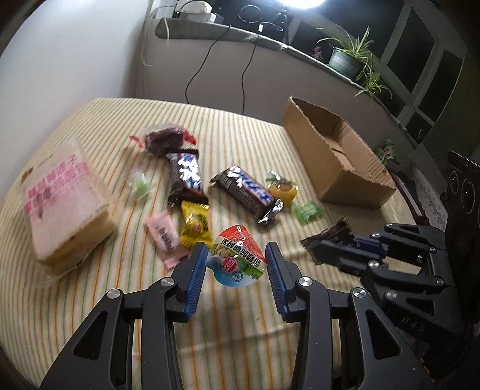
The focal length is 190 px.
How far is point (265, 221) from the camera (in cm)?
18.2
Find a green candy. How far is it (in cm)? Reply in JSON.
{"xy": [307, 211], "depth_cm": 21.6}
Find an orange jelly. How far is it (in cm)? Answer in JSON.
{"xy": [282, 190], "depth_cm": 20.9}
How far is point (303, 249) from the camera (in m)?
0.177
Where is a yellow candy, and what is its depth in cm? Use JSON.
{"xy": [195, 223], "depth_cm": 14.7}
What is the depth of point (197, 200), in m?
0.174
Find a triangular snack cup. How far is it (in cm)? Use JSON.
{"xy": [237, 264], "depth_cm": 11.1}
